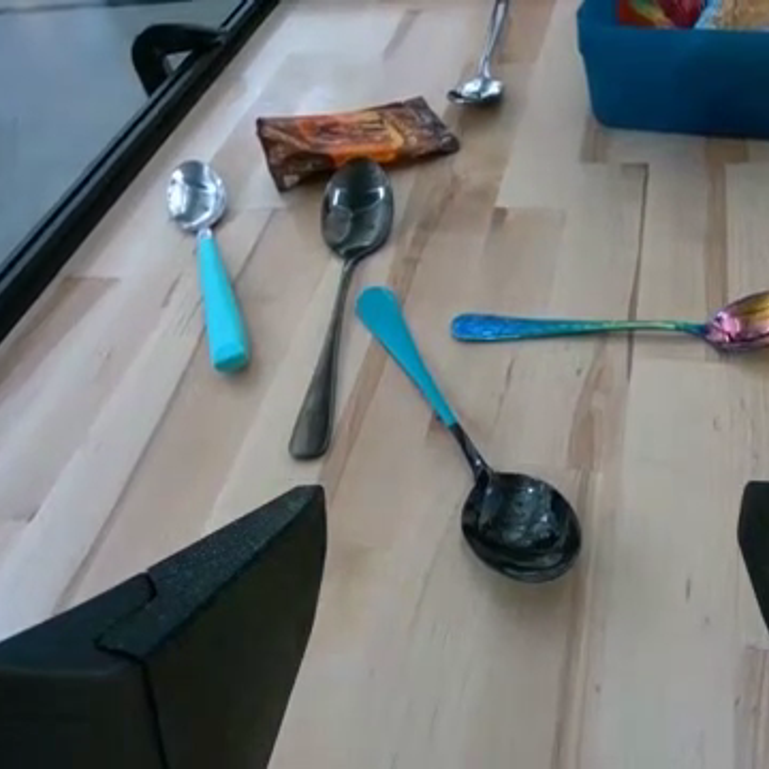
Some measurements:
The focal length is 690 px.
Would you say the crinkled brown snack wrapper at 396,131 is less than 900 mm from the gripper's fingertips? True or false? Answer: True
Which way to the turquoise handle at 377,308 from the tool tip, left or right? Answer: Left
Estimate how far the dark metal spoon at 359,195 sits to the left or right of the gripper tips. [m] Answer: Left: 0.076 m
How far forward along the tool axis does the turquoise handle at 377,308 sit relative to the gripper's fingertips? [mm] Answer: About 264 mm
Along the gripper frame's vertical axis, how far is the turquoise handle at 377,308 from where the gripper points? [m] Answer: Down: 0.029 m
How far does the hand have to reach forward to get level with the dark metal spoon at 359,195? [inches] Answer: About 12.4 in
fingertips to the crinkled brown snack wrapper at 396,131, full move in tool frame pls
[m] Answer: Left: 0.062 m, up: 0.061 m and forward: 0.398 m
